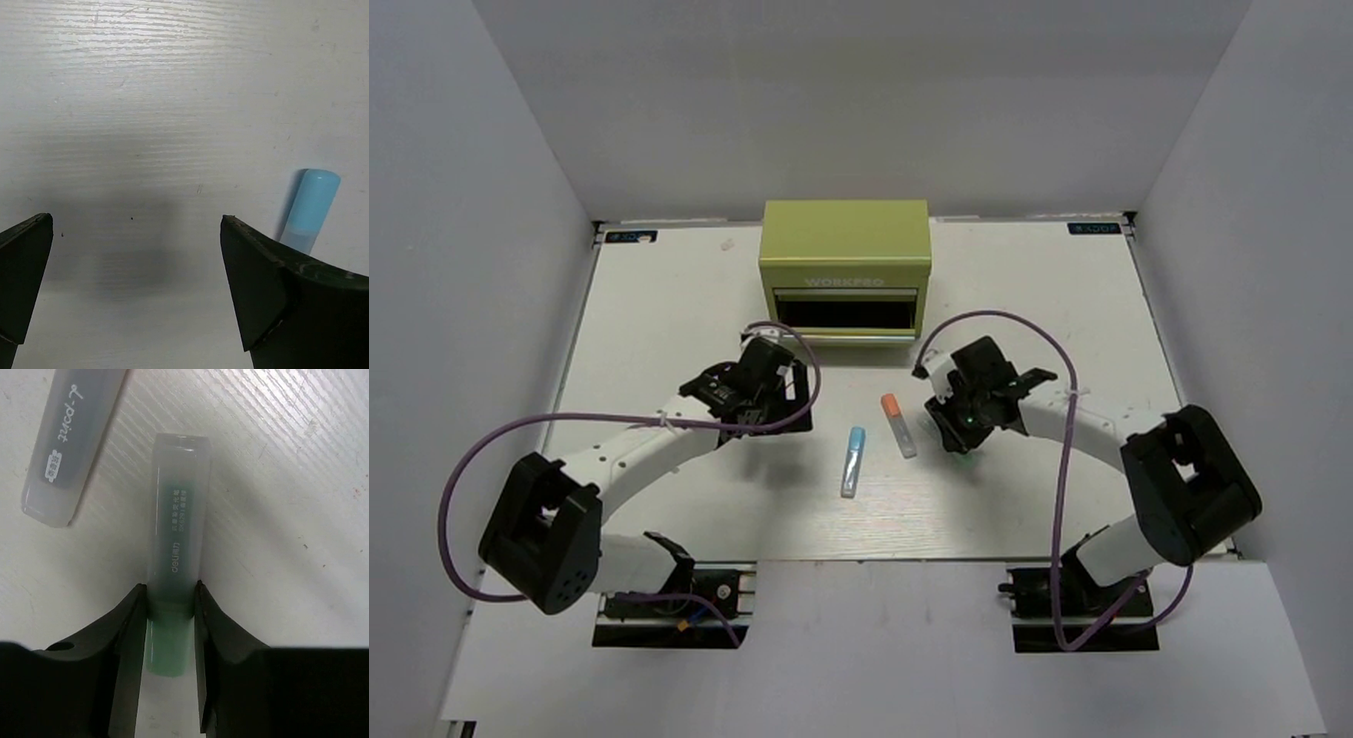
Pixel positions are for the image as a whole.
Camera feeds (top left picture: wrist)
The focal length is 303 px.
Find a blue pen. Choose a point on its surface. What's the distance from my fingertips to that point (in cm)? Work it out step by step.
Where the fingertips would meet: pixel (134, 221), depth ≈ 14.9 cm
Blue pen: pixel (311, 209), depth ≈ 20.1 cm
Forward = object depth - fingertip depth = 20.1 - 14.9 = 5.2 cm
Right of the fingertips ≈ 11.7 cm
Down from the fingertips ≈ -0.2 cm
Total distance = √(forward² + right² + down²) = √(5.2² + 11.7² + (-0.2)²) = 12.8 cm
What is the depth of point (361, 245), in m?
0.23
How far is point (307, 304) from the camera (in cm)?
6.7
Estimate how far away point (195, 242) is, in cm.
21.6
